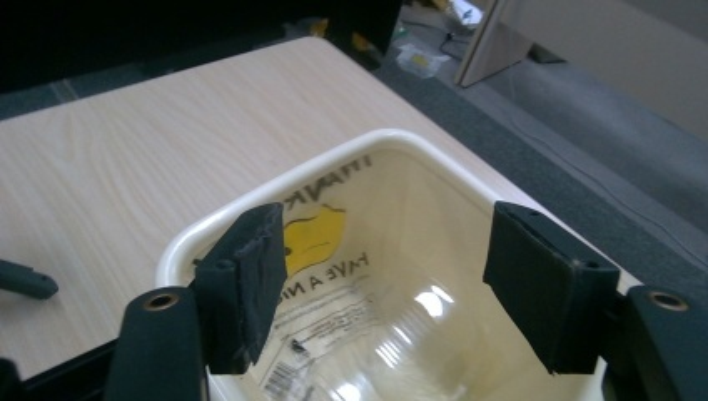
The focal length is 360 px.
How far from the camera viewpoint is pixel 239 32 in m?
1.290

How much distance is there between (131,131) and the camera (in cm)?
36.3

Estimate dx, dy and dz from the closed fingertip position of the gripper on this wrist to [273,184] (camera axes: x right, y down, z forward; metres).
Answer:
(-0.046, -0.014, 0.055)

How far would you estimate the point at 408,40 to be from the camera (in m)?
1.847

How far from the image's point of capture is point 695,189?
1.514 meters

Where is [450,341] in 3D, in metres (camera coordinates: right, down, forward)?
(0.069, 0.101, 0.258)

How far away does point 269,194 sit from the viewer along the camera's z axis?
16.6 cm

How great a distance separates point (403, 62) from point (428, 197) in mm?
1646

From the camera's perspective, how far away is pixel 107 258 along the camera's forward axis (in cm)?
28.3

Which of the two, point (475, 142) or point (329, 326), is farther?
point (475, 142)

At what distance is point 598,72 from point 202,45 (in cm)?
138.5

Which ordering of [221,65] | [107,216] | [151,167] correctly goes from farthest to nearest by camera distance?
[221,65] > [151,167] > [107,216]

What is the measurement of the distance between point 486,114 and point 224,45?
43.28 inches

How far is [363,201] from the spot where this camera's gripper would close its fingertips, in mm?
127

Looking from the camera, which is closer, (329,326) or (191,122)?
(329,326)

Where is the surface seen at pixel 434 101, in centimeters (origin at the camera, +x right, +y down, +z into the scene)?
(35.6, -43.3, 158.4)

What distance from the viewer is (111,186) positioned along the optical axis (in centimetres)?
32.2

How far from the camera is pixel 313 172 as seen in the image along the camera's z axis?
0.180 m

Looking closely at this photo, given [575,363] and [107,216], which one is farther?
[107,216]

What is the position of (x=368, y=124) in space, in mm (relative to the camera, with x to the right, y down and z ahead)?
(17, -89, 428)

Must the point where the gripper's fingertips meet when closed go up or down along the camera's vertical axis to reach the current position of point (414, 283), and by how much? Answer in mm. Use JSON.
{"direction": "down", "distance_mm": 55}

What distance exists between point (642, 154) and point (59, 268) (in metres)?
2.030

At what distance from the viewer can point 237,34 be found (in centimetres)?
128.8

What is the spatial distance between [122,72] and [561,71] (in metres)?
2.054

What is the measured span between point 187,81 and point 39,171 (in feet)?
0.576

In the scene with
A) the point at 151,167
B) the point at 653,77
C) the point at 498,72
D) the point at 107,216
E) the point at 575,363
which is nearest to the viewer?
the point at 575,363

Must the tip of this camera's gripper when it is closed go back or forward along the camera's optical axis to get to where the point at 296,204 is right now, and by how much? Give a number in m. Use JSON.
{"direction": "forward", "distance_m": 0.078}
